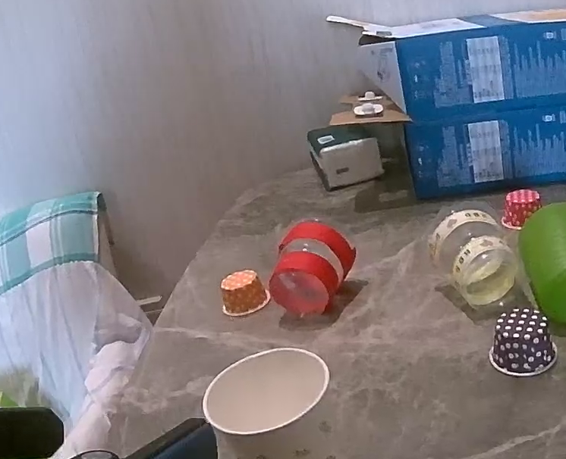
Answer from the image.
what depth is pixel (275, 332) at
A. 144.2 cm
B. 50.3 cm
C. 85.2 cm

B

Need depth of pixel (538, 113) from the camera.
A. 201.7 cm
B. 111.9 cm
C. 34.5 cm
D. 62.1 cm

D

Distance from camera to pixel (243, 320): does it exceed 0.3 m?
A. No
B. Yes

B

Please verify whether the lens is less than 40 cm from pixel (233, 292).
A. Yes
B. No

B

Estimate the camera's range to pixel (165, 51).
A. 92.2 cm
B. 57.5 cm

A

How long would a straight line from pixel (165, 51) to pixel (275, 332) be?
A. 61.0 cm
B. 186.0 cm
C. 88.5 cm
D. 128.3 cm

A

